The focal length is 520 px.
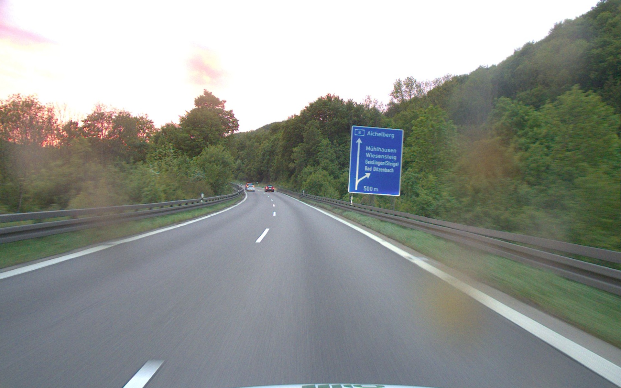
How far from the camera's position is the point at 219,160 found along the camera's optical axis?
2709 inches

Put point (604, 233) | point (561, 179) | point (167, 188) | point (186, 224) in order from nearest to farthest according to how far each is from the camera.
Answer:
point (604, 233)
point (186, 224)
point (561, 179)
point (167, 188)

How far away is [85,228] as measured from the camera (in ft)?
47.8

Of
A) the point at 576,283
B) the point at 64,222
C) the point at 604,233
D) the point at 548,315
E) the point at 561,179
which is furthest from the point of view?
the point at 561,179

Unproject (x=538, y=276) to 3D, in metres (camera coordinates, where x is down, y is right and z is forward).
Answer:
(1.27, 3.44, 8.06)

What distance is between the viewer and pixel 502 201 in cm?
3024

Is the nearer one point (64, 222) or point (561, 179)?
point (64, 222)

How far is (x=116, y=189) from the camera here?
1674 inches

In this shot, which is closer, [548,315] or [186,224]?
[548,315]

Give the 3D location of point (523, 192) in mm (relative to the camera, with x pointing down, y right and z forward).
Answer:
(102, 12596, 31575)

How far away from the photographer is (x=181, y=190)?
1721 inches

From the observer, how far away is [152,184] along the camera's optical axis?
119 ft

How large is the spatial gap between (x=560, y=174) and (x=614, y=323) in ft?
110

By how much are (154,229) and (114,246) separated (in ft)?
21.2

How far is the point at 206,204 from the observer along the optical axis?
36.2 metres

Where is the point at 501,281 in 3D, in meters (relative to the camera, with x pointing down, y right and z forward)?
(1.47, 3.16, 8.89)

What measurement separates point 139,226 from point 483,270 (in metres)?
13.5

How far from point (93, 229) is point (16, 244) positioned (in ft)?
15.6

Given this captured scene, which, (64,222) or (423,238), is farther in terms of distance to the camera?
(423,238)

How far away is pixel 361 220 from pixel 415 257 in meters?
14.7

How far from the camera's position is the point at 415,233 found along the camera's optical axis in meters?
16.4

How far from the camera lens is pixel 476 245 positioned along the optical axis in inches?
490

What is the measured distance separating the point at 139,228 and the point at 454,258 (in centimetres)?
1210
